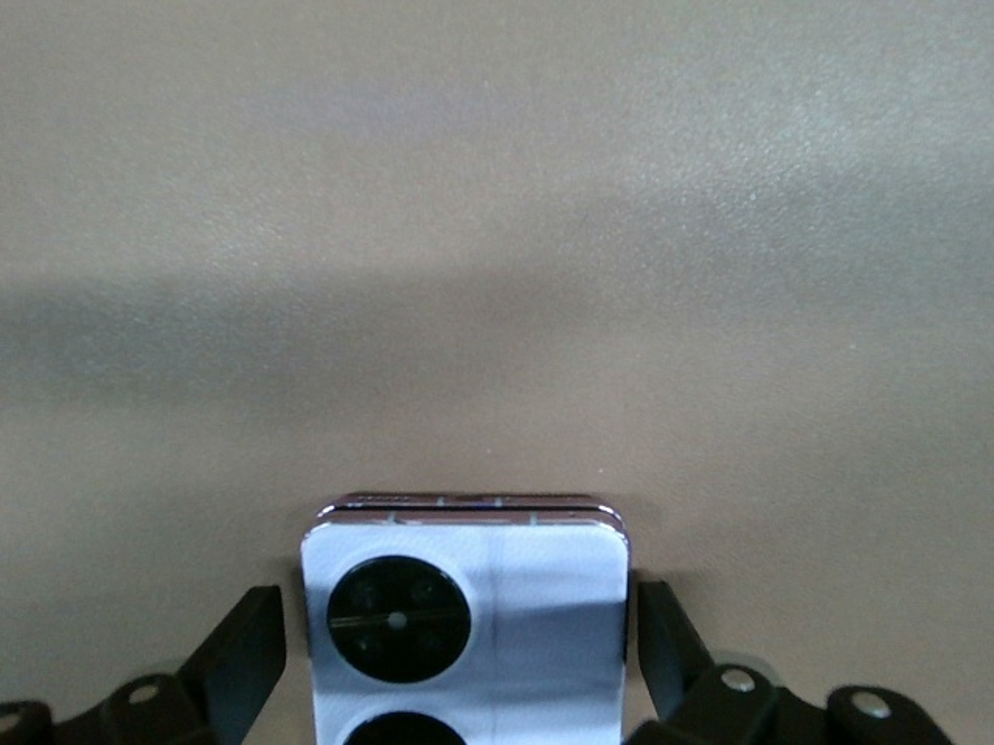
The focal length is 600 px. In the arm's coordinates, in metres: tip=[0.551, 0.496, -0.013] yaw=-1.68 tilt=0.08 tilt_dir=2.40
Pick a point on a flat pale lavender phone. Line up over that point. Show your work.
Flat pale lavender phone: at (468, 621)
Where the gripper would land: (461, 593)
Gap right in the picture: about 0.006 m
Gap up in the picture: about 0.013 m (measured in the arm's xy plane; from this camera angle, the point appears below the landing spot)
Picture right, in the arm's axes = (cos(yaw), sin(yaw)) = (cos(-1.68), sin(-1.68)) = (-0.109, -0.994)
Picture up, in the arm's axes = (-sin(yaw), cos(yaw)) = (0.994, -0.109)
Move = gap right * picture right + gap up * picture up = 0.006 * (-0.109, -0.994) + 0.013 * (0.994, -0.109) = (0.012, -0.007) m
New position = tip + move = (0.551, 0.496) + (0.012, -0.007) = (0.563, 0.489) m
Length of the move = sqrt(0.012^2 + (-0.007)^2) = 0.014 m
Already lined up (within 0.02 m)? 0.014 < 0.02, so yes
